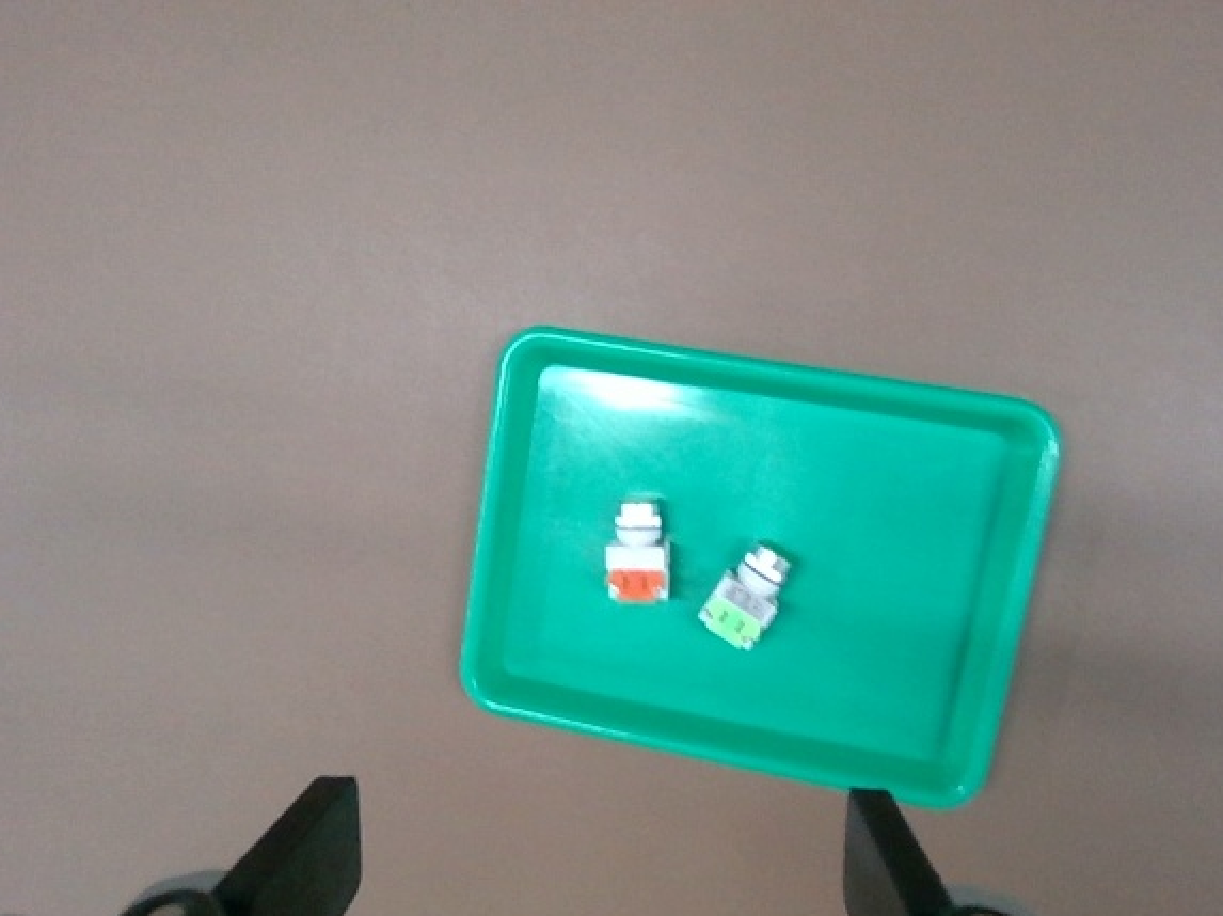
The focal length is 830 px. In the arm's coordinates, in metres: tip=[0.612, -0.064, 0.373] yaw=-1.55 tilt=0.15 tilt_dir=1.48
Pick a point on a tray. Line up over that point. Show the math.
Tray: at (948, 686)
Spot straight below the gripper: (722, 581)
Offset right in the image ≈ 0.141 m
Offset up in the image ≈ -0.072 m
Image right, in the arm's axes = (cos(yaw), sin(yaw)) = (cos(-1.55), sin(-1.55)) = (0.021, -1.000)
Image up, in the arm's axes = (-sin(yaw), cos(yaw)) = (1.000, 0.021)
Move = offset right * image right + offset up * image up = 0.141 * (0.021, -1.000) + (-0.072) * (1.000, 0.021) = (-0.069, -0.143) m
New position = tip + move = (0.612, -0.064) + (-0.069, -0.143) = (0.543, -0.207) m
Length of the move = sqrt((-0.069)^2 + (-0.143)^2) = 0.159 m
Lined up already (within 0.02 m)? 0.159 >= 0.02, so no
